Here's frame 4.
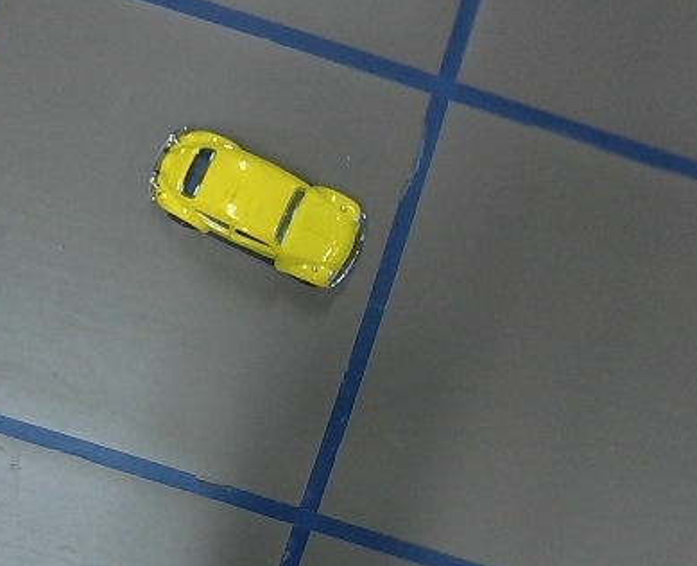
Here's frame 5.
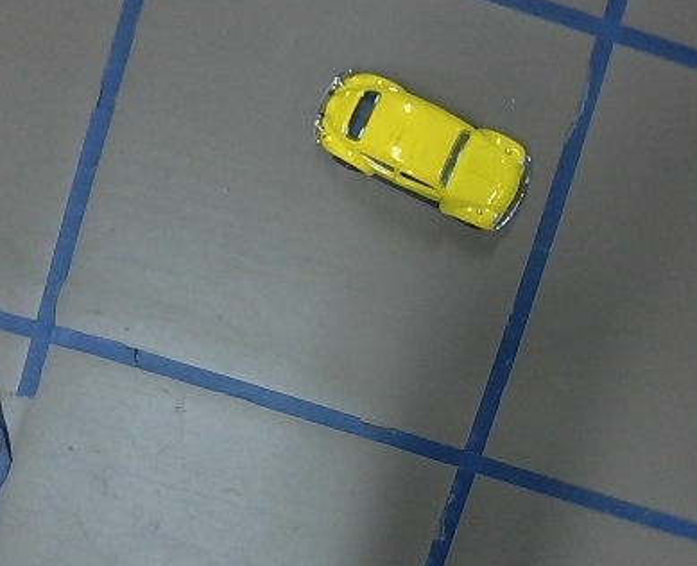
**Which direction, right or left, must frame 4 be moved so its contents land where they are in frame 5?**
Right.

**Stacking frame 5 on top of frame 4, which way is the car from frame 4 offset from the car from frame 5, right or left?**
Left.

